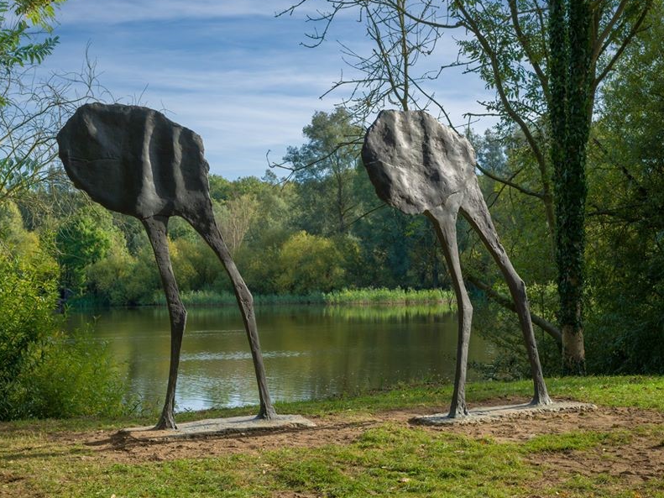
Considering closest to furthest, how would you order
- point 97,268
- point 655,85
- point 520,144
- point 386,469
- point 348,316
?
point 386,469 → point 655,85 → point 520,144 → point 348,316 → point 97,268

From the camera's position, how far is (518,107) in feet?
45.9

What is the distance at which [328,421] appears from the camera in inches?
301

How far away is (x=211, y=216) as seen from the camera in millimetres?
7477

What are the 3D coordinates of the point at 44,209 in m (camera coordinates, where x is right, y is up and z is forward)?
(-3.82, 0.52, 10.51)

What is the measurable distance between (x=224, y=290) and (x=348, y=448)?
37.4m

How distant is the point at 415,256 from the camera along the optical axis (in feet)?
125

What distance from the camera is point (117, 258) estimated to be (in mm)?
43533

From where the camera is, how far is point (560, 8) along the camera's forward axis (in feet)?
39.5

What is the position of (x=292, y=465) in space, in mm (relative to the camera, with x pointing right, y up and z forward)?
(-293, -1605, 5915)

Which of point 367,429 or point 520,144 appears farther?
point 520,144

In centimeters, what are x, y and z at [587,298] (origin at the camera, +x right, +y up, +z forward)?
(463, -90, 1457)

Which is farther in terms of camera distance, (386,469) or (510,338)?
(510,338)

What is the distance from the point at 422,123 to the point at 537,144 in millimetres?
7481

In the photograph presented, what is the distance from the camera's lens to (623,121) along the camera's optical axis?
14.5 m

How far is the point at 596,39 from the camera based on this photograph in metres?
13.3

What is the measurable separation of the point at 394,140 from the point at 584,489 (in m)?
3.45

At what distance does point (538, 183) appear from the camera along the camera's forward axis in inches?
609

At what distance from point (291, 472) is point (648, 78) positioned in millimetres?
10700

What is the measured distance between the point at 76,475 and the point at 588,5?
9.95 metres

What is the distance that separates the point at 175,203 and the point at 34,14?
5.03 metres

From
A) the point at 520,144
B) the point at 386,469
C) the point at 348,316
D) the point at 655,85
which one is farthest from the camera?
the point at 348,316

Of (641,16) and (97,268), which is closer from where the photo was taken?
(641,16)
